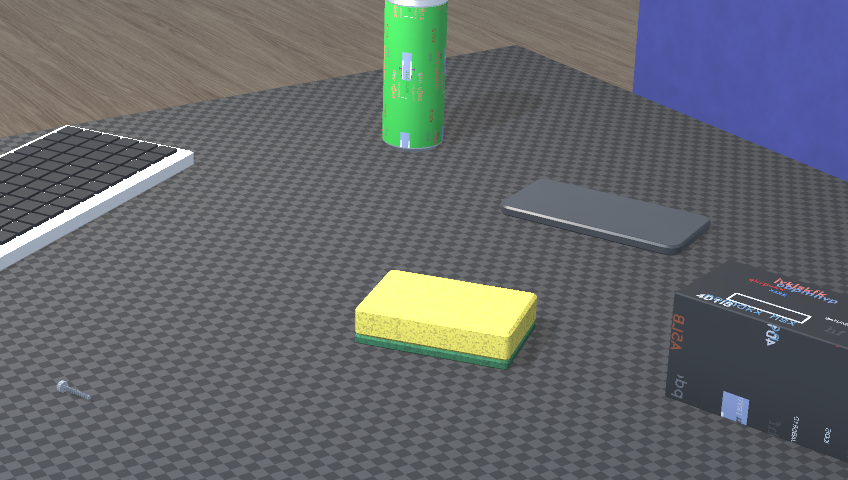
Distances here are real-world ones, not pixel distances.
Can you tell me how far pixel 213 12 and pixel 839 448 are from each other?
3.823 m

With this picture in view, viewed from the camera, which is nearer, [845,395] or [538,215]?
[845,395]

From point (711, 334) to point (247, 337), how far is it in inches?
12.13

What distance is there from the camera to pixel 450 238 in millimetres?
1306

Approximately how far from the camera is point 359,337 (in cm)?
113.5

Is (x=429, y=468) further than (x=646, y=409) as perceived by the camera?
No

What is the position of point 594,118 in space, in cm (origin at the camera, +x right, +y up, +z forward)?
(15.6, 11.1, 157.3)

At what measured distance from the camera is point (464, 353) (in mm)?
1115

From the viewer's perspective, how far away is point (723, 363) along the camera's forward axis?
3.431 ft

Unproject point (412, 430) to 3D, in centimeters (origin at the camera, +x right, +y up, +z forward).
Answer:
(-0.7, -11.5, 103.3)

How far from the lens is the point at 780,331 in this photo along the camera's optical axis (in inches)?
39.90

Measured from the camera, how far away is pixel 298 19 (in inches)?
182.37

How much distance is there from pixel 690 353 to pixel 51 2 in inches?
154.17

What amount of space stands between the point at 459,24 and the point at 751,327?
3.662m

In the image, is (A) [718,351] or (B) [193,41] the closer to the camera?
(A) [718,351]

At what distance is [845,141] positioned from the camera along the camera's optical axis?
5.486ft

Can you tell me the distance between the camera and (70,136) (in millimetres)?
1447

